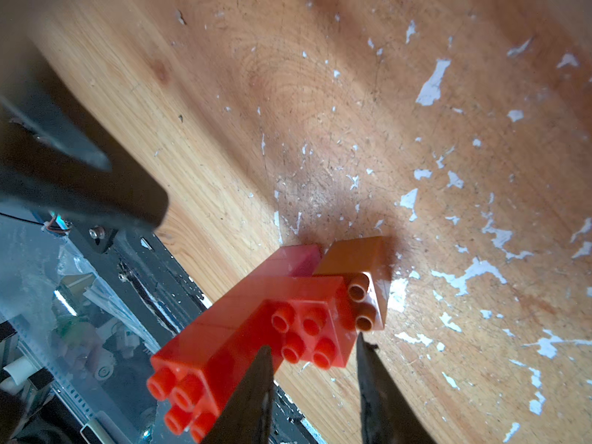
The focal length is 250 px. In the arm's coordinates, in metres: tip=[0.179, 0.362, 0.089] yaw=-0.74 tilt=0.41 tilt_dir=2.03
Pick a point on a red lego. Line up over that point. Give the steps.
Red lego: at (291, 310)
Spot straight below the gripper: (327, 338)
Error right in the image ≈ -0.017 m
Error up in the image ≈ 0.007 m
Image right, in the arm's axes = (cos(yaw), sin(yaw)) = (cos(-0.74), sin(-0.74)) = (0.738, -0.674)
Image up, in the arm's axes = (-sin(yaw), cos(yaw)) = (0.674, 0.738)
Move = error right × image right + error up × image up = -0.017 × (0.738, -0.674) + 0.007 × (0.674, 0.738) = (-0.008, 0.017) m
Target = tip + move = (0.179, 0.362) + (-0.008, 0.017) = (0.171, 0.379) m
Length of the move = √((-0.008)² + 0.017²) = 0.019 m
Lined up already (within 0.02 m)? 0.019 < 0.02, so yes
